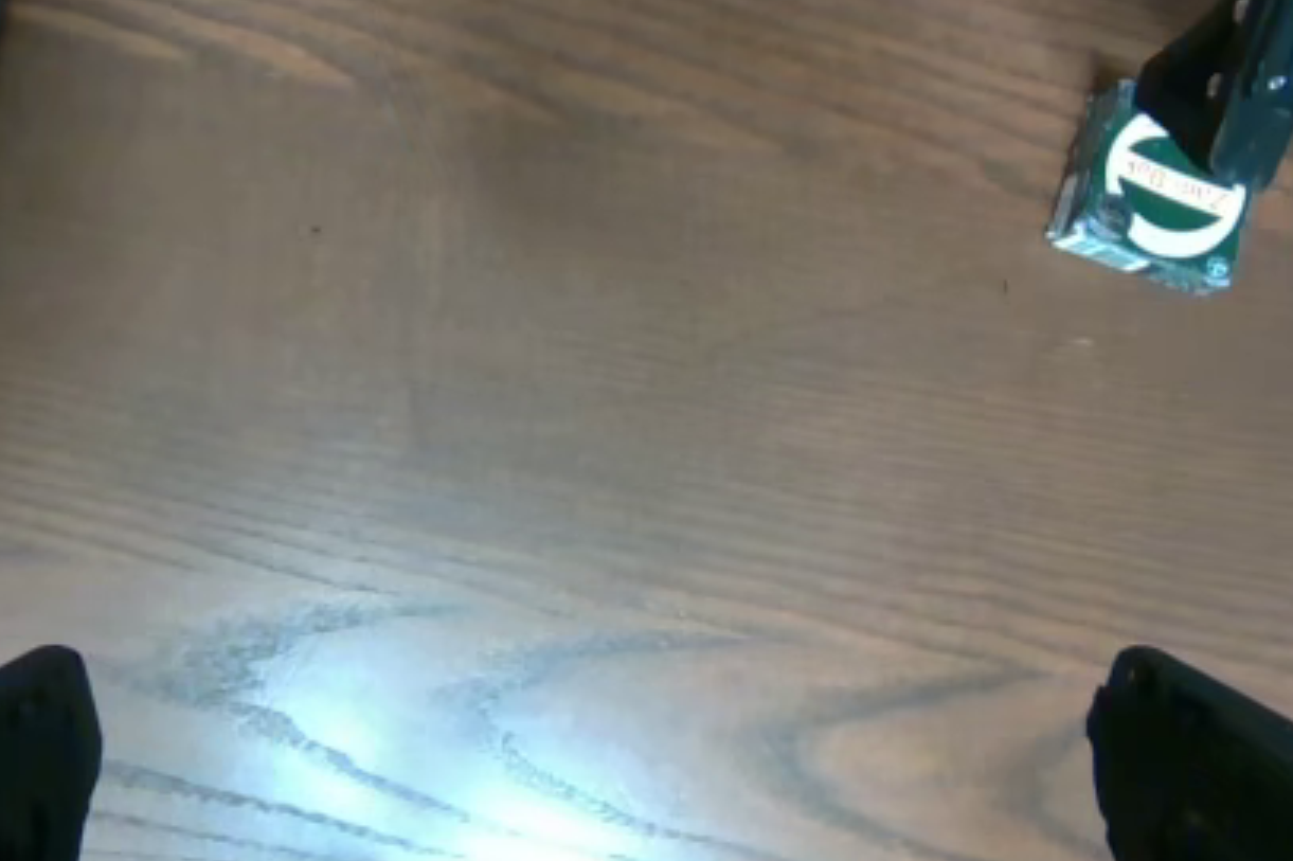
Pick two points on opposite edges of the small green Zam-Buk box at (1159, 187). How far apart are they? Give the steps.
Real span ~ 6.4 cm
Endpoints: (1073, 160), (1243, 214)
Span in the image = sqrt((1243 - 1073)**2 + (214 - 160)**2) = 178 px
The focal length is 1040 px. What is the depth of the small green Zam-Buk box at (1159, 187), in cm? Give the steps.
Distance from the camera = focal length * real span / span in the image = 1040 * 6.4 / 178 = 37.4 cm
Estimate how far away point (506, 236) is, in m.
0.386
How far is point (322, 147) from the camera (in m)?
0.382
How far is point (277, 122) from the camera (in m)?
0.381
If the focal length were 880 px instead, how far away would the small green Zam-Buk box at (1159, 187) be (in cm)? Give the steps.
Distance from the camera = focal length * real span / span in the image = 880 * 6.4 / 178 = 31.6 cm
